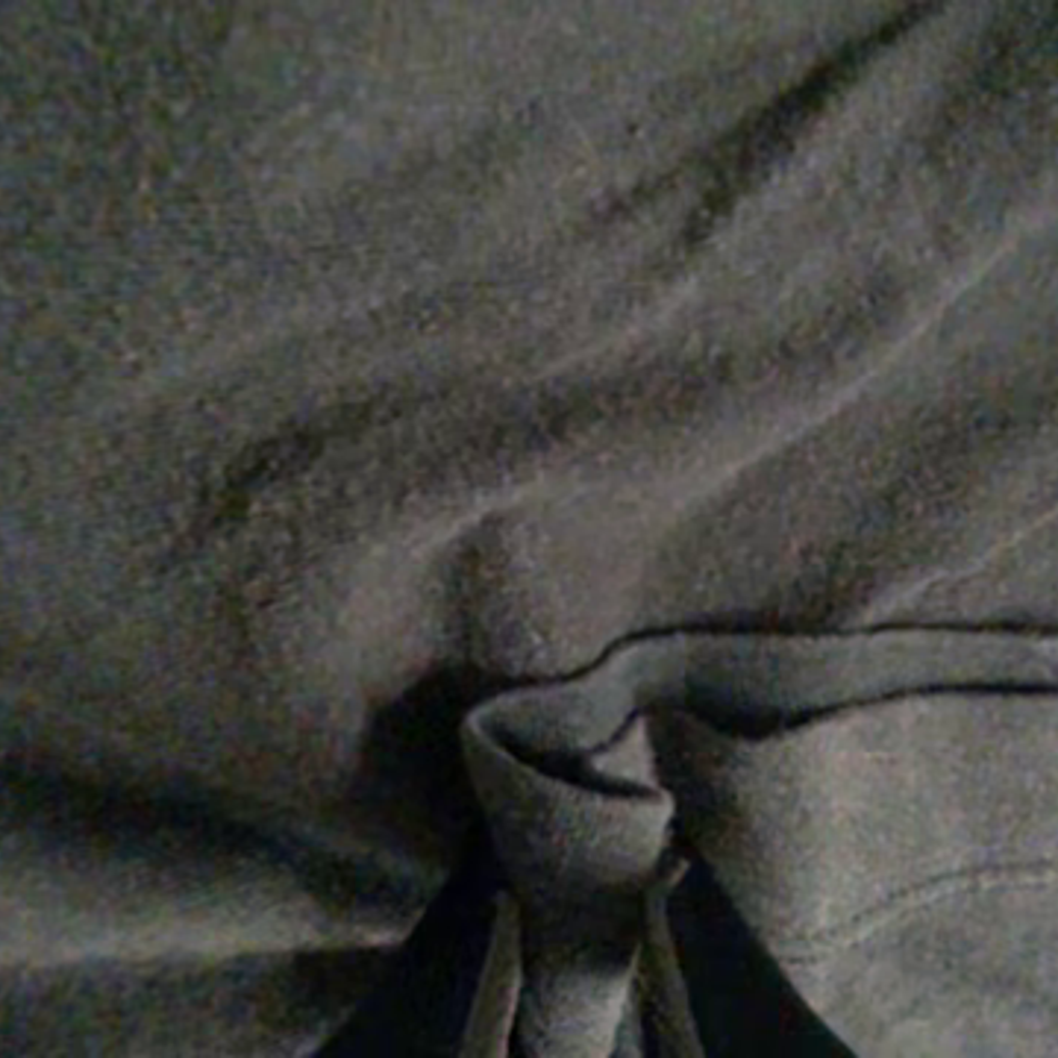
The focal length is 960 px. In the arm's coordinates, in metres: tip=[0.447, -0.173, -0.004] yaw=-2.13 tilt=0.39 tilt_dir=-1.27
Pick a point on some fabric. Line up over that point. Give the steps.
Fabric: at (595, 527)
Where the gripper would land: (588, 868)
Gap right in the picture: about 0.001 m
Gap up in the picture: about 0.035 m
Picture right, in the arm's axes = (cos(yaw), sin(yaw)) = (cos(-2.13), sin(-2.13)) = (-0.531, -0.848)
Picture up, in the arm's axes = (-sin(yaw), cos(yaw)) = (0.848, -0.531)
Move = gap right * picture right + gap up * picture up = 0.001 * (-0.531, -0.848) + 0.035 * (0.848, -0.531) = (0.029, -0.019) m
Goal = tip + move = (0.447, -0.173) + (0.029, -0.019) = (0.476, -0.192) m
Length of the move = sqrt(0.029^2 + (-0.019)^2) = 0.035 m
Lined up already (within 0.02 m)? 0.035 >= 0.02, so no
